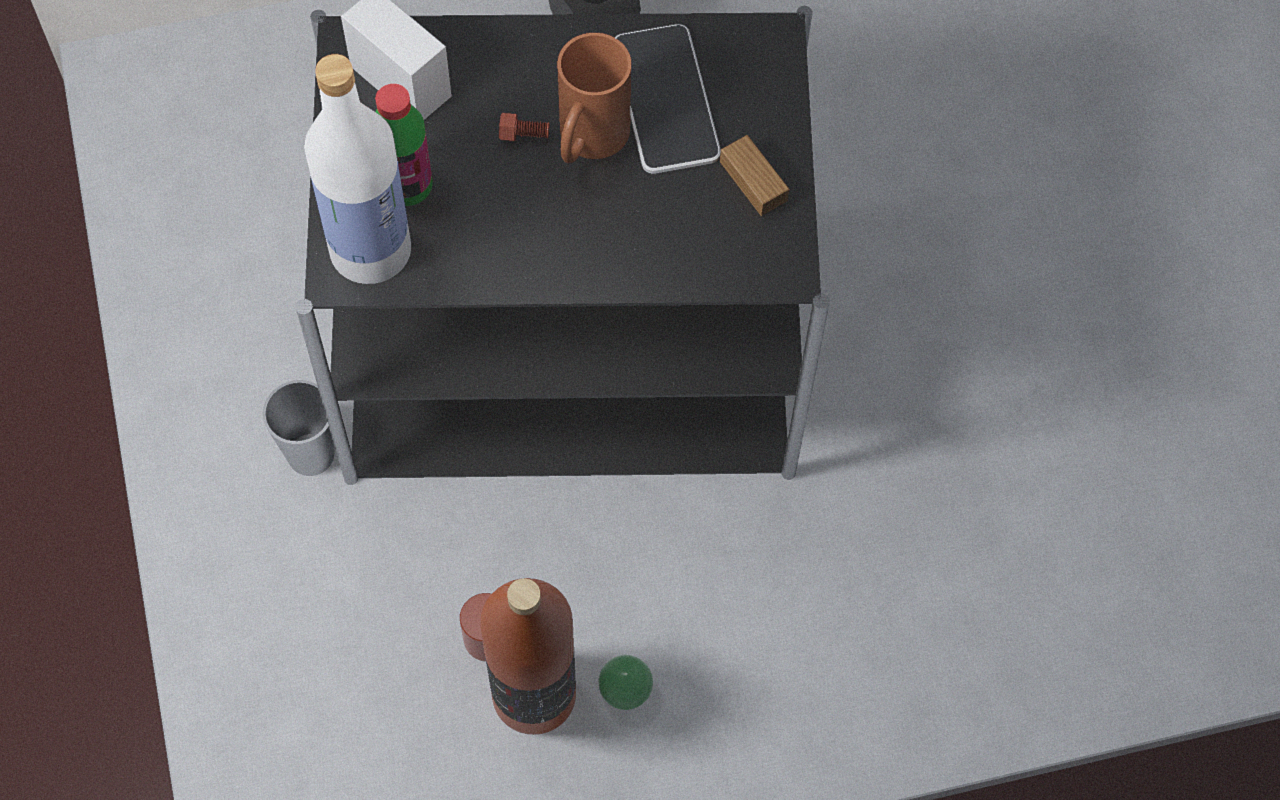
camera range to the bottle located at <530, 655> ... 2.09 m.
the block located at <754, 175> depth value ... 2.09 m.
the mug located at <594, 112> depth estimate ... 2.04 m.
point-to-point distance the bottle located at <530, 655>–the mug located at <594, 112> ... 0.51 m.
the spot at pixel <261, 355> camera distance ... 2.49 m.
